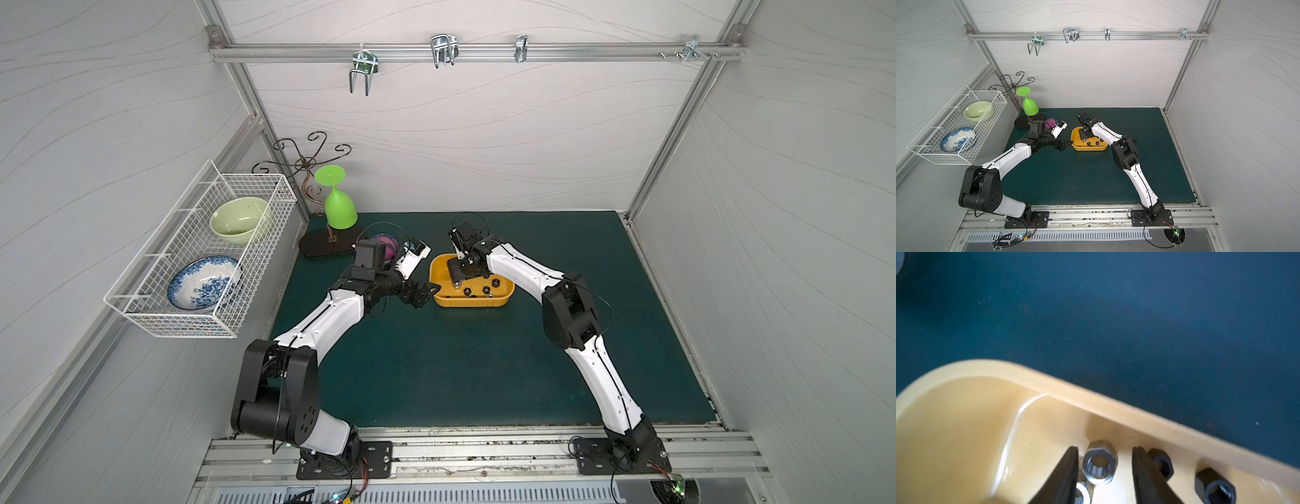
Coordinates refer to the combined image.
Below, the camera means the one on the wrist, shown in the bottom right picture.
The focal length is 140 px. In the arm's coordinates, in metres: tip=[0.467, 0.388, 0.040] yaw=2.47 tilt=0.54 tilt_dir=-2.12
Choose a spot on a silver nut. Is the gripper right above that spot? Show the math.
Silver nut: pixel (1100, 462)
Going straight down, the gripper lands at: (1101, 454)
Gap right in the picture ≈ -0.001 m
Gap up in the picture ≈ -0.008 m
Picture right, in the arm's axes = (cos(yaw), sin(yaw)) = (cos(2.47), sin(2.47)) = (-0.783, 0.622)
Picture up, in the arm's axes = (-sin(yaw), cos(yaw)) = (-0.622, -0.783)
Move = gap right × picture right + gap up × picture up = -0.001 × (-0.783, 0.622) + (-0.008) × (-0.622, -0.783) = (0.006, 0.006) m
Target = tip + move = (0.467, 0.388) + (0.006, 0.006) = (0.473, 0.394) m
Length of the move = √(0.006² + 0.006²) = 0.008 m
Lined up (within 0.02 m)? 0.008 < 0.02, so yes
